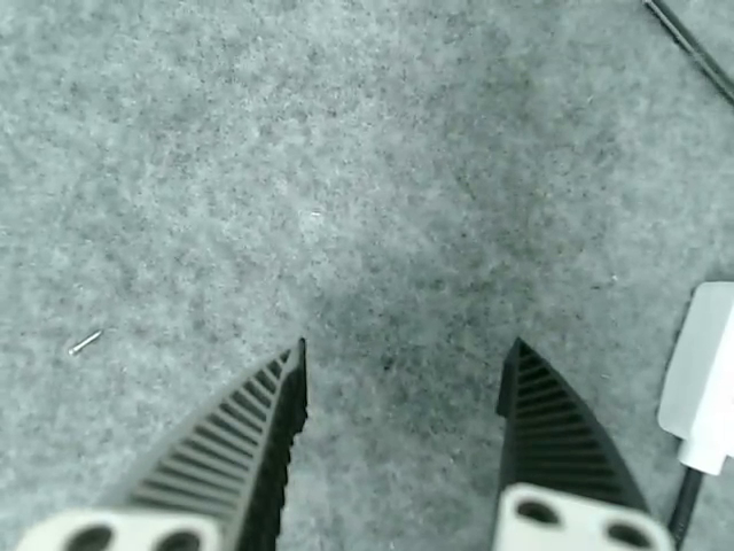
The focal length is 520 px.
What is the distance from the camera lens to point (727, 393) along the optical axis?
0.15 m

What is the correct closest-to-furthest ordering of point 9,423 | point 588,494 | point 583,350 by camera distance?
point 588,494, point 9,423, point 583,350

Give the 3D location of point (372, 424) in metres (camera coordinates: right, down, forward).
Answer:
(0.002, 0.044, 0.154)

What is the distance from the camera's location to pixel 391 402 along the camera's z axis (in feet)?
0.51

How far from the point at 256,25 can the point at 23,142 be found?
75 mm

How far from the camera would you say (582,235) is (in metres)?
0.17

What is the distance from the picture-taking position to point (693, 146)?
172mm

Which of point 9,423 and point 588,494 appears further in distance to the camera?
point 9,423

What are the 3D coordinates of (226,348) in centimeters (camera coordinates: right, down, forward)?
(-4.1, 2.1, 15.0)

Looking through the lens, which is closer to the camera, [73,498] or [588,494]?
[588,494]

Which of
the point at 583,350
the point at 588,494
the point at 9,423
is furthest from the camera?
the point at 583,350

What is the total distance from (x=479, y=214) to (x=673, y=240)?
6.5cm

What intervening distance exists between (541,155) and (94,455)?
159 millimetres

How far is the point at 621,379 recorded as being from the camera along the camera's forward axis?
0.539ft

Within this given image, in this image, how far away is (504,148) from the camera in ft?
0.54

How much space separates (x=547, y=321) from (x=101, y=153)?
142 mm

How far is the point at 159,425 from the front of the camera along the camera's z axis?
147 millimetres

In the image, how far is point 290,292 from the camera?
15.3 cm

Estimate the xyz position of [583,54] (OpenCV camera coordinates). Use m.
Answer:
(0.070, -0.071, 0.169)

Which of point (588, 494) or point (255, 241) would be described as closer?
point (588, 494)

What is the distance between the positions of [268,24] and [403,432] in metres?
0.13

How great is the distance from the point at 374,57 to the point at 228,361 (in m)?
0.10

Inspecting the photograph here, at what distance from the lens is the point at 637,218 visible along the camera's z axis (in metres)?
0.17
